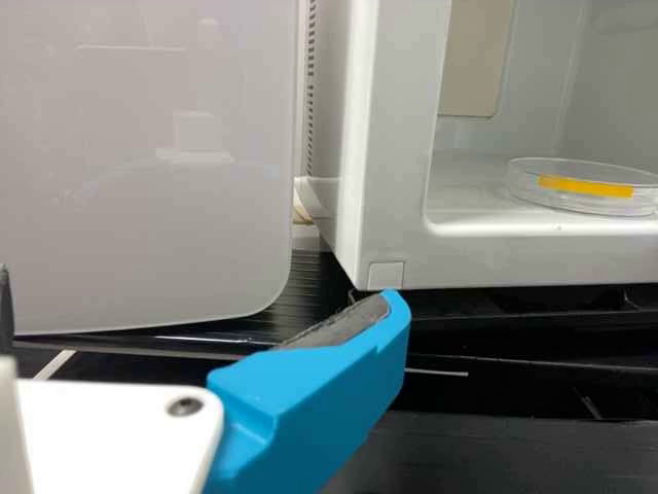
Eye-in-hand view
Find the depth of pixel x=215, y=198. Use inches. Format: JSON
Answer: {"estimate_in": 8.8}
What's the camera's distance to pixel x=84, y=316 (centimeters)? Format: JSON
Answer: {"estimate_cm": 24.0}
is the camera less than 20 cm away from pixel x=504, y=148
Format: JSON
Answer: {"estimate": false}
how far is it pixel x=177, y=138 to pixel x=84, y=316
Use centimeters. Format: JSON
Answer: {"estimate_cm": 10.6}
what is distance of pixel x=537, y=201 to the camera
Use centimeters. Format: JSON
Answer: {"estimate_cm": 27.5}
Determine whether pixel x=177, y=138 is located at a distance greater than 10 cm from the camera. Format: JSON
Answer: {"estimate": true}
